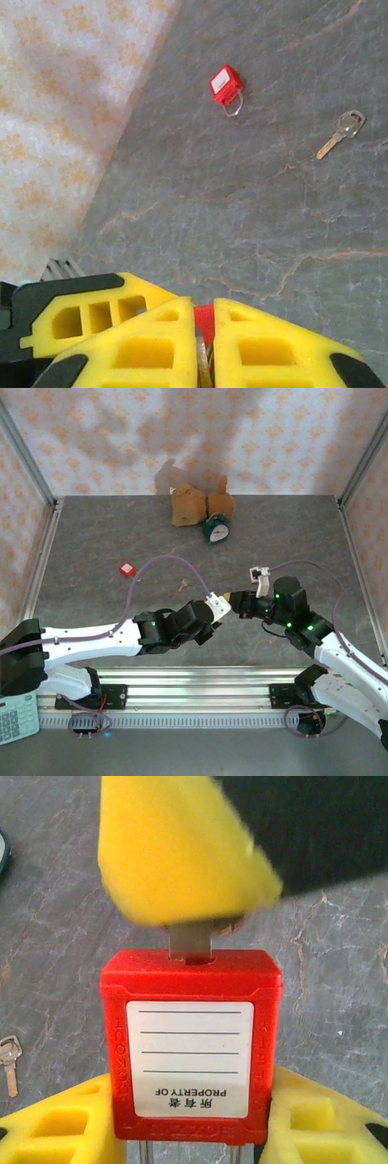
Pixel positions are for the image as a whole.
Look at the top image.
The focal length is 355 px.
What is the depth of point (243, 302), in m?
0.325
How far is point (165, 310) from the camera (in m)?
0.082
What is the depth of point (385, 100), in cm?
29.4
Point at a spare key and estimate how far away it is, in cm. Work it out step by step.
Location: (340, 133)
Edge pixels: (320, 160), (359, 111)
Size in pixels = √((359 - 320)² + (160 - 111)²) = 63 px
Physical size ≈ 5.2 cm
Depth = focal length · physical size / size in pixels = 355 · 5.2 / 63 = 29.3 cm
